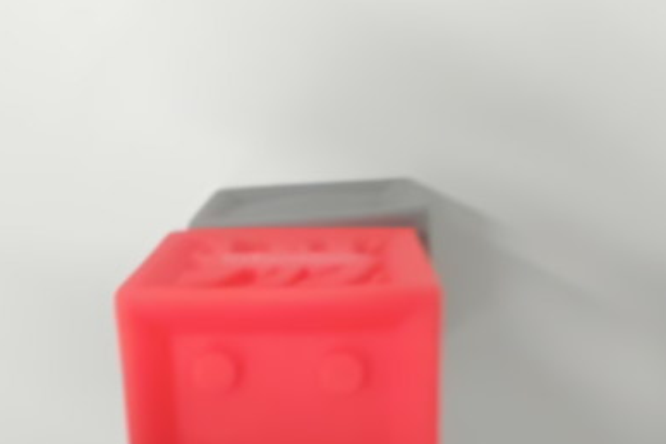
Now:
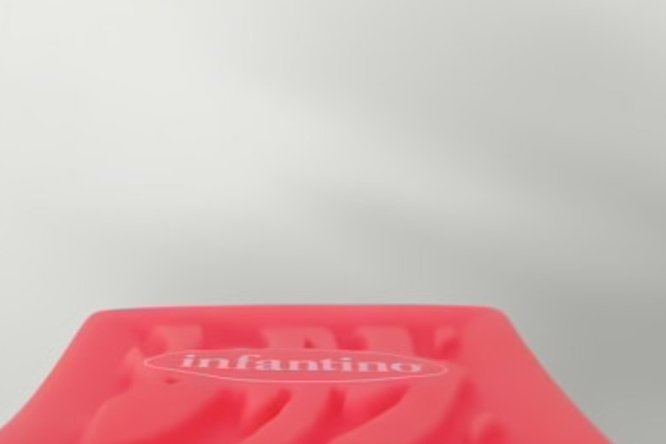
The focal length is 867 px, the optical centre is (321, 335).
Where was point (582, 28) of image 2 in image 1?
out of view
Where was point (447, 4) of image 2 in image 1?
out of view
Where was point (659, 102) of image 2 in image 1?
out of view
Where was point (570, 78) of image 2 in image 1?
out of view
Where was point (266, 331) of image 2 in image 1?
moved
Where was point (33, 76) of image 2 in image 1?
out of view
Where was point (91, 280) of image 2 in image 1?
[237, 76]
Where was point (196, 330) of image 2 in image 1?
moved
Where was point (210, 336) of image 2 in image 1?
moved
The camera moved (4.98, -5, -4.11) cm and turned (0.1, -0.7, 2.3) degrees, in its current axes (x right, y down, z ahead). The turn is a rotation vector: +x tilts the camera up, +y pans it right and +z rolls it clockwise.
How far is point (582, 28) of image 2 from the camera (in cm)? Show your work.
Match in image 1: out of view, so can't triangulate
Depth ≈ 25.1 cm
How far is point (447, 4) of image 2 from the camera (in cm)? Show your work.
Match in image 1: out of view, so can't triangulate
Depth ≈ 24.9 cm
